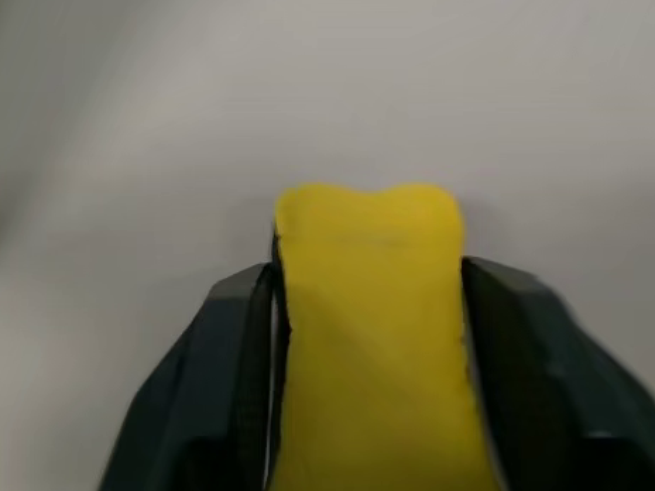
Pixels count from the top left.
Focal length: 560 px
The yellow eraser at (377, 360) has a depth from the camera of 4 in.
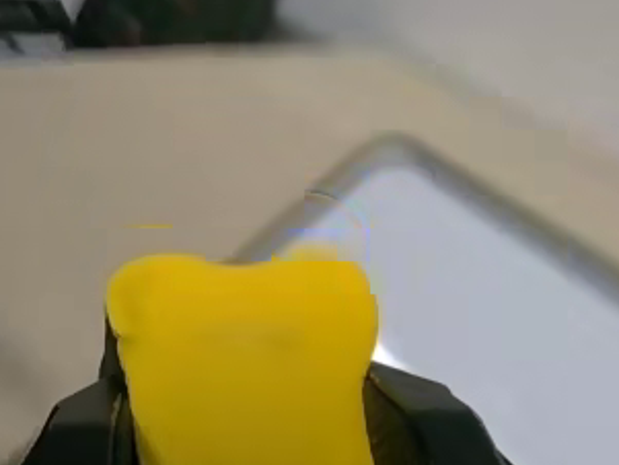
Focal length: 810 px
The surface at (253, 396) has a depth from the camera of 4 in.
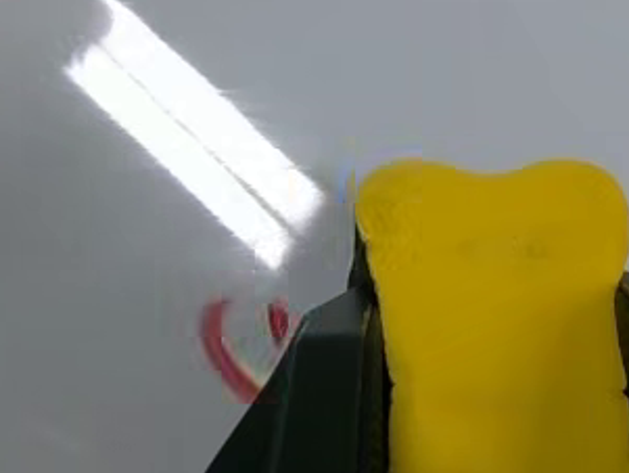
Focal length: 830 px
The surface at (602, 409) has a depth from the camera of 3 in.
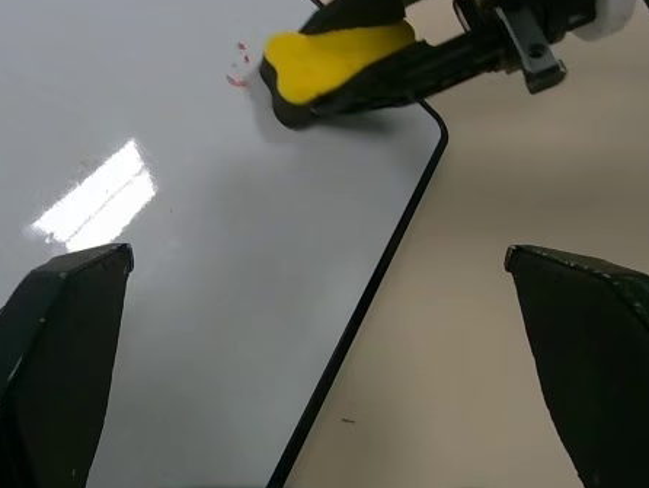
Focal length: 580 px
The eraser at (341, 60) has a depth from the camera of 9 in.
